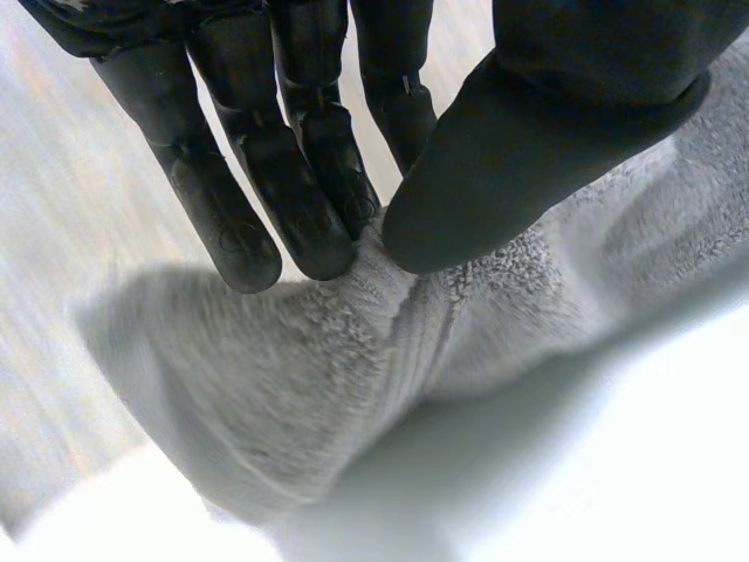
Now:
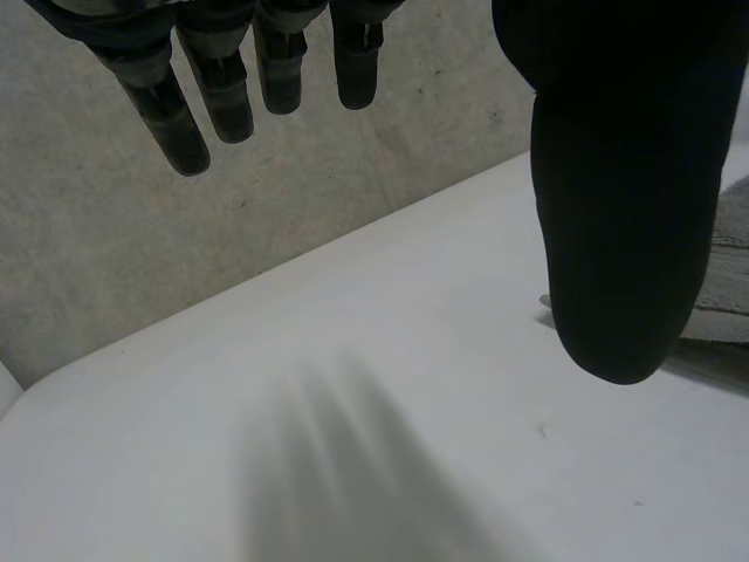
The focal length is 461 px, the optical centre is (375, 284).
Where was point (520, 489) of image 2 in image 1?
out of view
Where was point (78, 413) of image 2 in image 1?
out of view
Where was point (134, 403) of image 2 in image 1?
out of view
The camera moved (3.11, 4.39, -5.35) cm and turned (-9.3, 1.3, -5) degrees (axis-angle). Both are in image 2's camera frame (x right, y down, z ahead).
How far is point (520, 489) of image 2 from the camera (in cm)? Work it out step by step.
Same point in image 1: out of view, so can't triangulate
Estimated depth ≈ 18.9 cm
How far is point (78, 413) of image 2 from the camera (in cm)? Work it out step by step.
Same point in image 1: out of view, so can't triangulate
Estimated depth ≈ 44.1 cm
